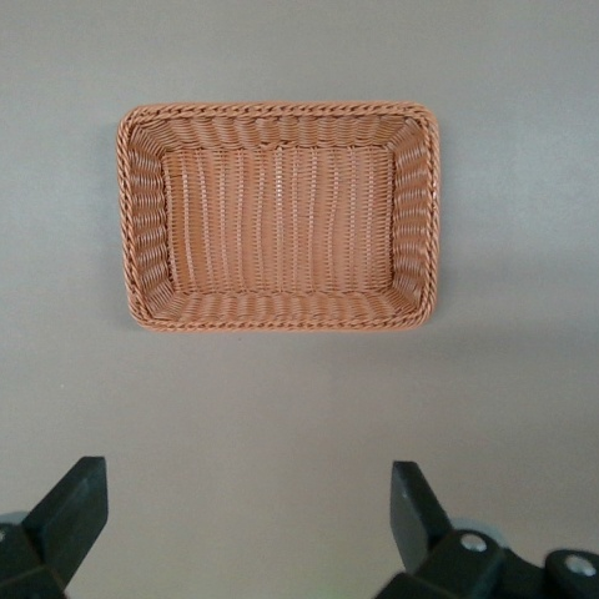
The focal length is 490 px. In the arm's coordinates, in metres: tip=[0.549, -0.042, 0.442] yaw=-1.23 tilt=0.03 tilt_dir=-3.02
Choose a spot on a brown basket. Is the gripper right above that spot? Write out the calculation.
Brown basket: pixel (277, 114)
Where the gripper would land: (274, 316)
Error right in the image ≈ 0.009 m
Error up in the image ≈ 0.222 m
Image right, in the arm's axes = (cos(yaw), sin(yaw)) = (cos(-1.23), sin(-1.23)) = (0.334, -0.942)
Image up, in the arm's axes = (-sin(yaw), cos(yaw)) = (0.942, 0.334)
Move = error right × image right + error up × image up = 0.009 × (0.334, -0.942) + 0.222 × (0.942, 0.334) = (0.212, 0.066) m
Target = tip + move = (0.549, -0.042) + (0.212, 0.066) = (0.761, 0.024) m
Distance to move = √(0.212² + 0.066²) = 0.222 m
Lined up (within 0.02 m)? 0.222 ≥ 0.02, so no
